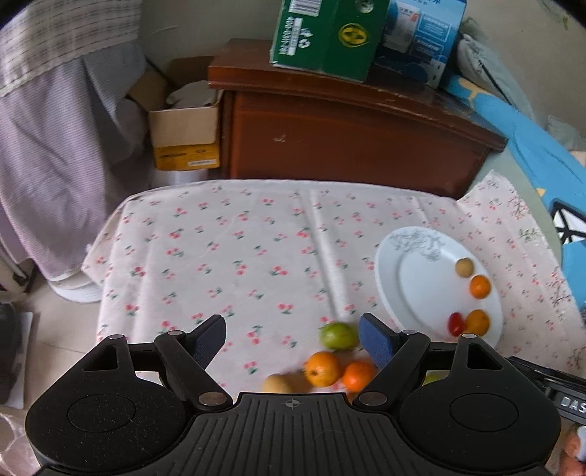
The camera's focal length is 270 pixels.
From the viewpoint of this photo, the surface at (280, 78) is 10 inches away.
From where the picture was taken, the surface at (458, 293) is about 12 inches away.
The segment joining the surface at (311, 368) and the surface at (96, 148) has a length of 17 inches.
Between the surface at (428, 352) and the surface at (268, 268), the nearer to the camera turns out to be the surface at (428, 352).
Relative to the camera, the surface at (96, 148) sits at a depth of 13 inches.
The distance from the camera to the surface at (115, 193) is 16 inches.
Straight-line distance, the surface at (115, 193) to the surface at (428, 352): 20 inches.
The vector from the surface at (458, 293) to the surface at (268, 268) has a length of 10 inches.
